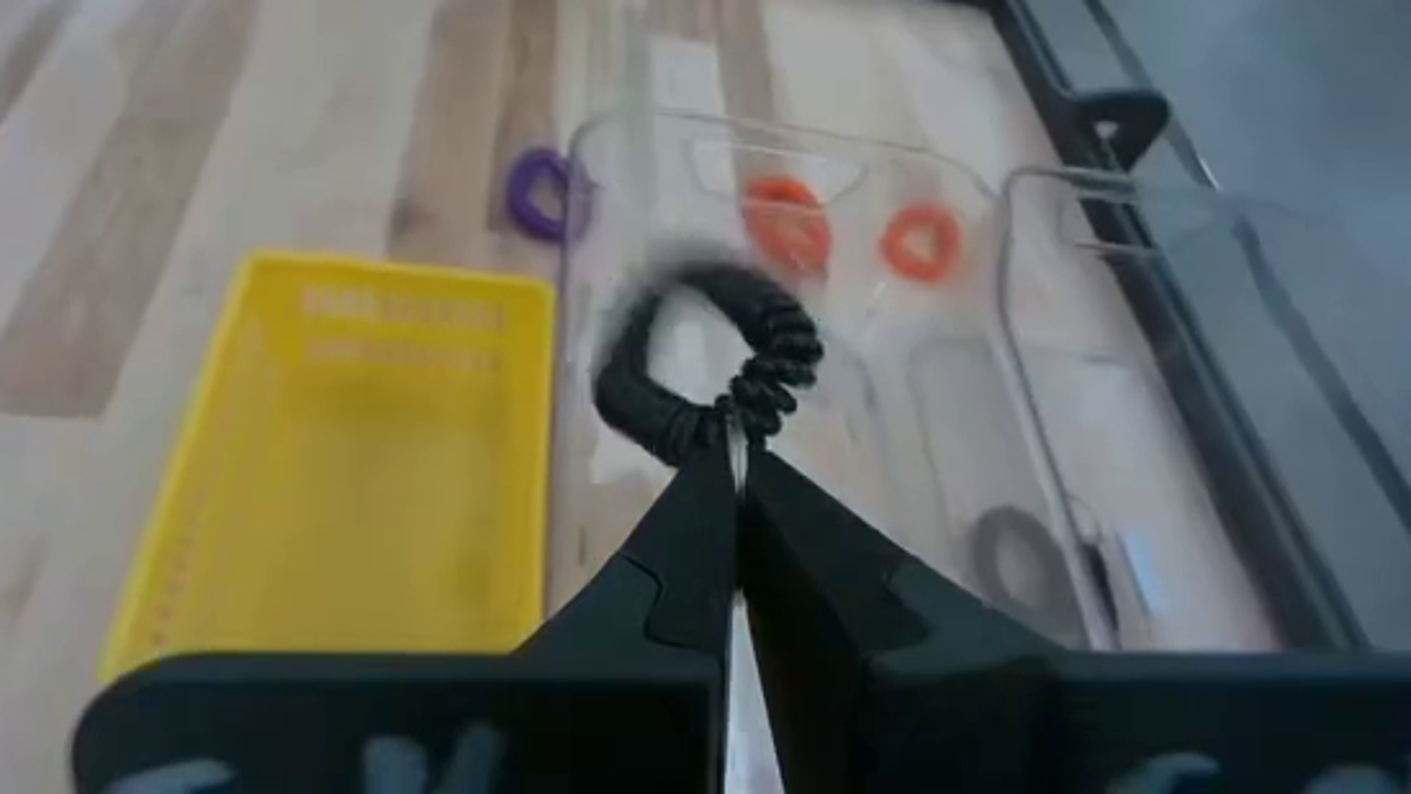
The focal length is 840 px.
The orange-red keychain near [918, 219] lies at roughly 46.8 centimetres from the camera.
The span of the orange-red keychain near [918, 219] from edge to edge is 4.1 centimetres.
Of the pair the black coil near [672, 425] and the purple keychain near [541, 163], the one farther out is the purple keychain.
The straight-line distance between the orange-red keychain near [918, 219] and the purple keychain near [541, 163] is 21.2 centimetres.
